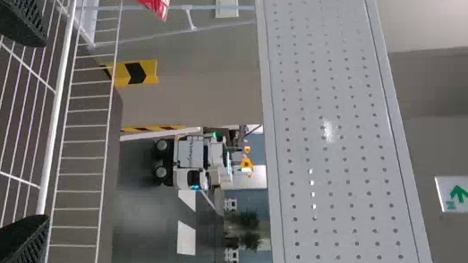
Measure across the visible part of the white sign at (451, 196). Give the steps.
Actual span ≈ 22.5 cm
Endpoints: (451, 176), (451, 212)
Span in pixels = 212 - 176 = 36 px
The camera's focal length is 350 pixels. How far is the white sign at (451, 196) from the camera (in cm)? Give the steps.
Depth = focal length × actual span / span in pixels = 350 × 22.5 / 36 = 218.8 cm
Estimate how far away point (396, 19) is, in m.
1.649
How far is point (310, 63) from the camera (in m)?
0.550
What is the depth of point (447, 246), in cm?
211.2
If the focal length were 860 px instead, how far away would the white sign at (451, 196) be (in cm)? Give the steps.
Depth = focal length × actual span / span in pixels = 860 × 22.5 / 36 = 537.5 cm
